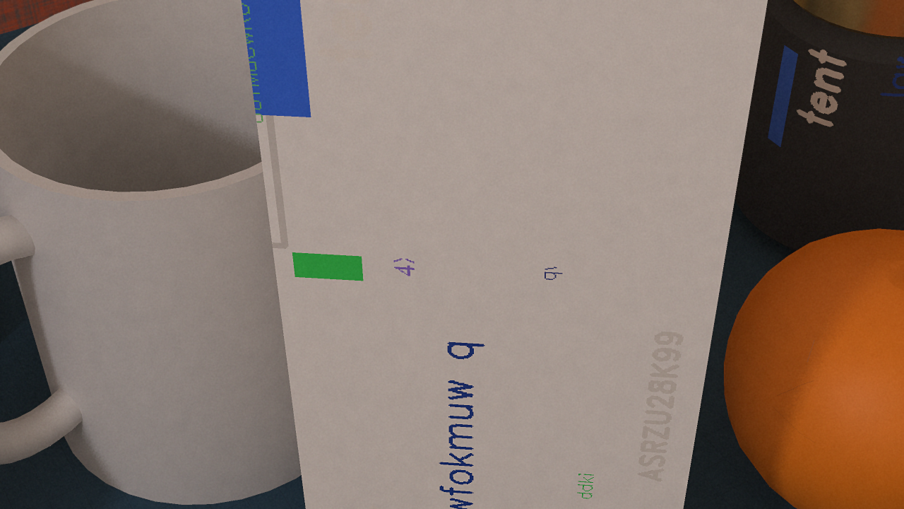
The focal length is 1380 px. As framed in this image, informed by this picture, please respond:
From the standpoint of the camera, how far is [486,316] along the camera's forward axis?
0.780ft

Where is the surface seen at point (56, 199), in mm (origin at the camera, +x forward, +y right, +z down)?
(287, -83, -12)

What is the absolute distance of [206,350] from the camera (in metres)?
0.31

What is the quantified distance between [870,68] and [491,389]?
0.17 metres

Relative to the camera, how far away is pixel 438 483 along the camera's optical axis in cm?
26.9

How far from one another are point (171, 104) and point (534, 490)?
0.16 m

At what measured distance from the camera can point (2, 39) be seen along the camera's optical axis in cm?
51.1

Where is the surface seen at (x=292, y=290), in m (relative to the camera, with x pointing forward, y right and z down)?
(0.238, -0.028, 0.006)

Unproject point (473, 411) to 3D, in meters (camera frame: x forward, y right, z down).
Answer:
(0.254, 0.004, 0.029)

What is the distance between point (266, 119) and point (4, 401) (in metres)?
0.20

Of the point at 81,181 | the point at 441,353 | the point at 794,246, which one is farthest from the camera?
the point at 794,246

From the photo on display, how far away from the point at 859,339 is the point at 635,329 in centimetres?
8.8

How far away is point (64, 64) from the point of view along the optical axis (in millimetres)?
342

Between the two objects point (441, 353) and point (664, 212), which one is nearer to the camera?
point (664, 212)

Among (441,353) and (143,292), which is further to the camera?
(143,292)

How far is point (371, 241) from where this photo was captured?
0.23 meters

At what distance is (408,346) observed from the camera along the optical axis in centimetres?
24.4

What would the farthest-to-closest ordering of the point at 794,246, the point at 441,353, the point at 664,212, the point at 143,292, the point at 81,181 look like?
the point at 794,246, the point at 81,181, the point at 143,292, the point at 441,353, the point at 664,212

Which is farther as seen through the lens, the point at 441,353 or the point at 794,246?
the point at 794,246

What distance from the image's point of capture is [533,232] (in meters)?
0.22

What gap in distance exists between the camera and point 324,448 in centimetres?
26.5

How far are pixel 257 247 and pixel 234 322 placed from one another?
21 millimetres

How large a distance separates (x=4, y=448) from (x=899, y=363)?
0.676ft
